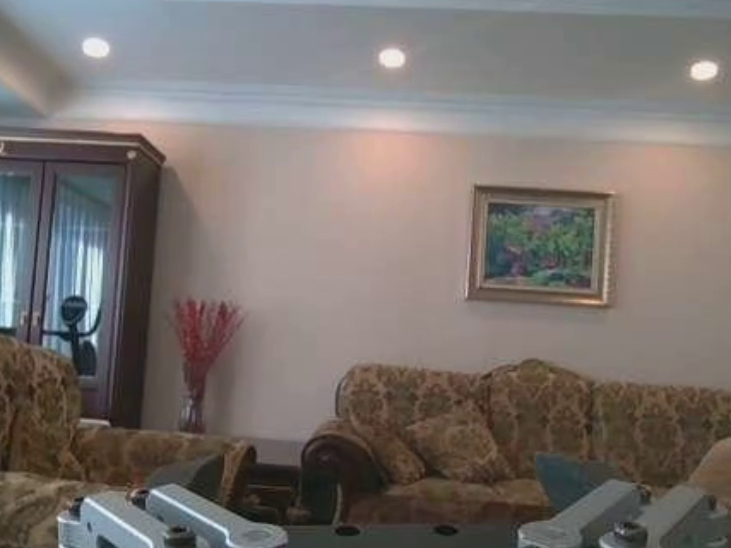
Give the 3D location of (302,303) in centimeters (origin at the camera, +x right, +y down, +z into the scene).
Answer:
(-35.0, 16.8, 369.0)

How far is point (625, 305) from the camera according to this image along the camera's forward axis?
3653 millimetres

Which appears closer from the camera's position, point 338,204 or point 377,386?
point 377,386

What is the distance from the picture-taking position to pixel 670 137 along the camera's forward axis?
376.9cm

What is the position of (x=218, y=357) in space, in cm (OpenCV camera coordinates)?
(-81.1, 45.9, 366.0)

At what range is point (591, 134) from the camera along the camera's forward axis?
3789 millimetres

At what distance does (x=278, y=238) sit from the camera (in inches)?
147.41

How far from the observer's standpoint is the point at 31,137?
11.111 ft

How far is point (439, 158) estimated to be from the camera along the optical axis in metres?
3.79

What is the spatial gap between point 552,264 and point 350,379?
1.27 m

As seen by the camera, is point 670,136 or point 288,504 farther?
point 670,136

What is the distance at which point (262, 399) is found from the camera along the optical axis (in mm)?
3619

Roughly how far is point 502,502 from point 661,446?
1.28m

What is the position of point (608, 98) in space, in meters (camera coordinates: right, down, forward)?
(1.304, -0.940, 3.703)

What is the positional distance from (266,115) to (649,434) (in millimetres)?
2618

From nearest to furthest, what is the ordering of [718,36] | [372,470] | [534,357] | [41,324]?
1. [372,470]
2. [718,36]
3. [41,324]
4. [534,357]

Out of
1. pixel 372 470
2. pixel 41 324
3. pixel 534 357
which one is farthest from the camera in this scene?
pixel 534 357

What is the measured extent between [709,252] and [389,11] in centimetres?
216.0

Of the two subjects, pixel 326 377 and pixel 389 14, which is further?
pixel 326 377

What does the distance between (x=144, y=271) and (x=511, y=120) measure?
2164mm

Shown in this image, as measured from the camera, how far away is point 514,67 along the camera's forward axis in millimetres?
3406

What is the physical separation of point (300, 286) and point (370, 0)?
1523 millimetres

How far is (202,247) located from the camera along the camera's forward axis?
3.75 metres
